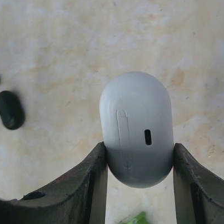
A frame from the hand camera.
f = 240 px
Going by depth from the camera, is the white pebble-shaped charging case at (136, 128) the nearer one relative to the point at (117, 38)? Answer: yes
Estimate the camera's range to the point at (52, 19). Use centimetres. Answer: 36.4 cm
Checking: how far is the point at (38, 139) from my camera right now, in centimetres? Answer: 39.2 cm
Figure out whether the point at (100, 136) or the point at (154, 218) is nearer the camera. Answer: the point at (154, 218)
